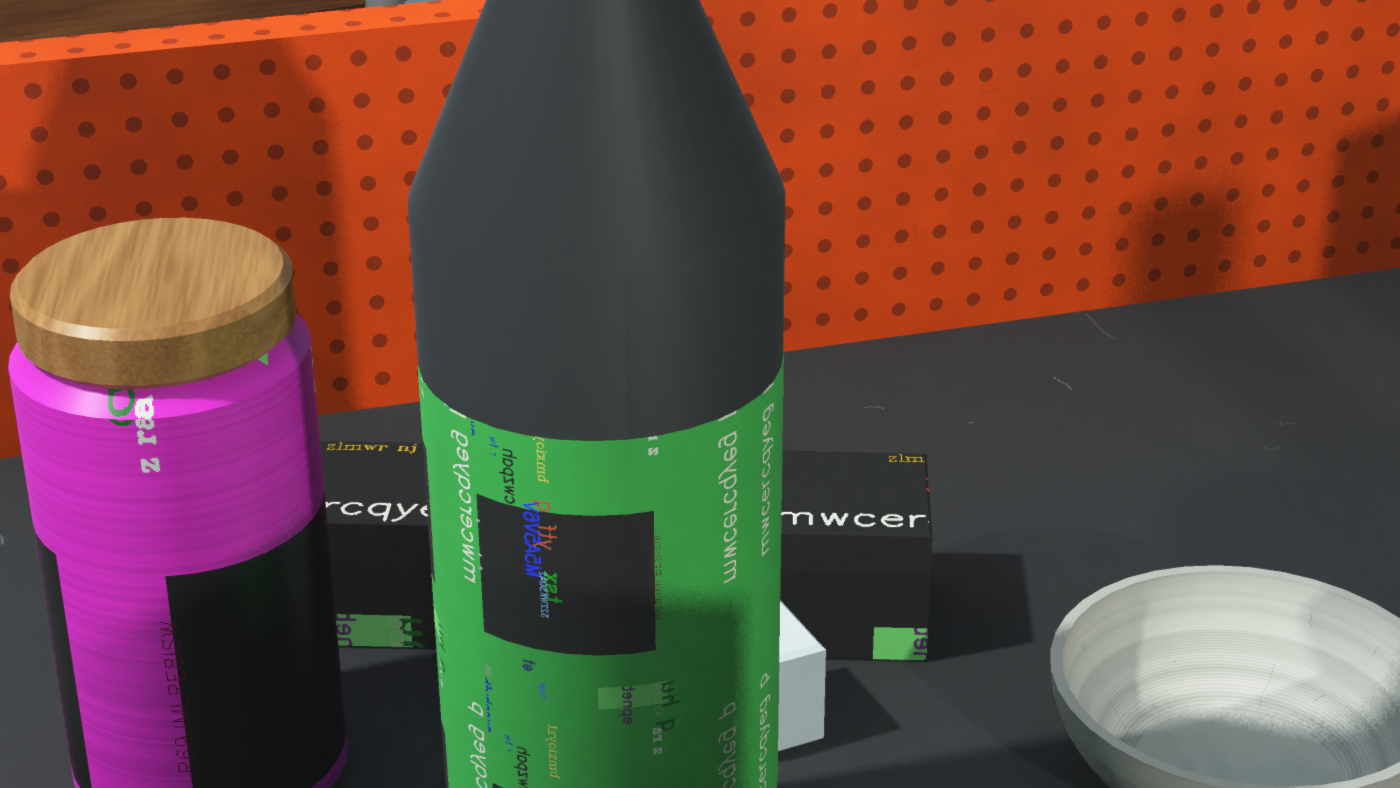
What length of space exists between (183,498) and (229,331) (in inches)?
1.58

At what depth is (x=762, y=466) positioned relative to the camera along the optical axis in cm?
49.1

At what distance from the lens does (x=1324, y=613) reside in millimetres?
631

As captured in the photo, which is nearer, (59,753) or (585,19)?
(585,19)

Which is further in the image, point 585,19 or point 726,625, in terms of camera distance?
point 726,625

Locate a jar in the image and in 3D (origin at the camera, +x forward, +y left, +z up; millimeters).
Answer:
[179, 507], at (539, 117, -26)

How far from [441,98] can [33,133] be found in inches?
4.88

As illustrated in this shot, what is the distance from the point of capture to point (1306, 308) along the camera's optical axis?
2.807 ft

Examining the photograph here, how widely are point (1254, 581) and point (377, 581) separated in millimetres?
237

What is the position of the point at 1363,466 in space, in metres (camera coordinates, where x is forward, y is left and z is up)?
(0.756, -0.210, -0.023)

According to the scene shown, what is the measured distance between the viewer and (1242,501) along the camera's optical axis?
737 millimetres

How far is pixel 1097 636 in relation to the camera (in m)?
0.627

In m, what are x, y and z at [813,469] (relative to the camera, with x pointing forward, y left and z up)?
(0.672, -0.032, -0.021)

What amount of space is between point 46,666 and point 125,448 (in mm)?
154

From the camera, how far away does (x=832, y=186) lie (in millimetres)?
803

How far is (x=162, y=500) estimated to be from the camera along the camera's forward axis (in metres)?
0.538

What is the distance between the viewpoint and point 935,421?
783 mm

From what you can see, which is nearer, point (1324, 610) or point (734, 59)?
point (1324, 610)
